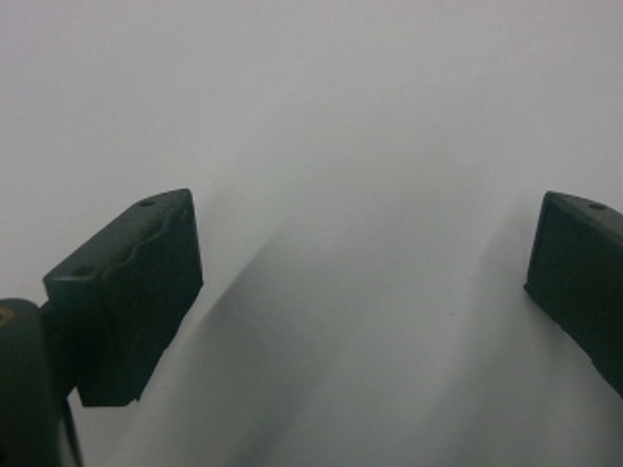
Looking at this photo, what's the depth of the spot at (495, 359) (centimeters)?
About 9.2 cm.
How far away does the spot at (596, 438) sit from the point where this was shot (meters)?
About 0.083 m.
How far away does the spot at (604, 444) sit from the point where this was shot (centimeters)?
About 8.2 cm.
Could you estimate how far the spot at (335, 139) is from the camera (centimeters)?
About 12.4 cm.
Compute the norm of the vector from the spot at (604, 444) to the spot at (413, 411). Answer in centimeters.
About 3.9 cm.
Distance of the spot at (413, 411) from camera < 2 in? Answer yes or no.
No.
